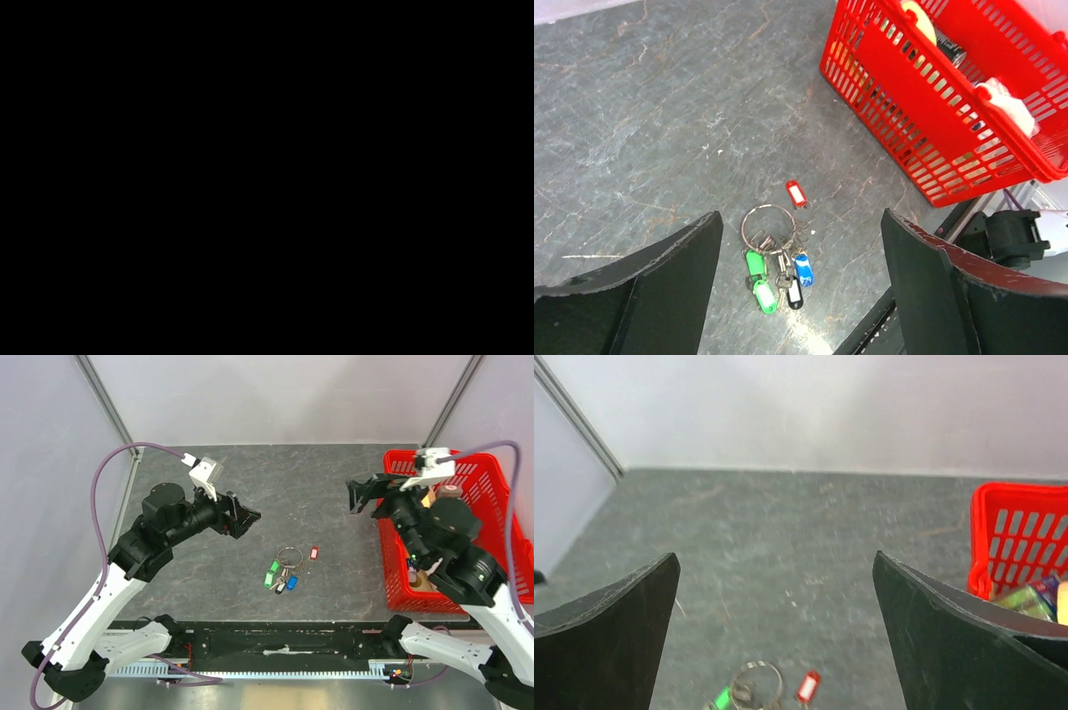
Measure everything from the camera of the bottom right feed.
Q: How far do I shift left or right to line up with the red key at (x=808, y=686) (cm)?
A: 4.7 cm right
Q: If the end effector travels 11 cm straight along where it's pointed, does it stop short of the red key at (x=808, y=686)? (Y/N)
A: N
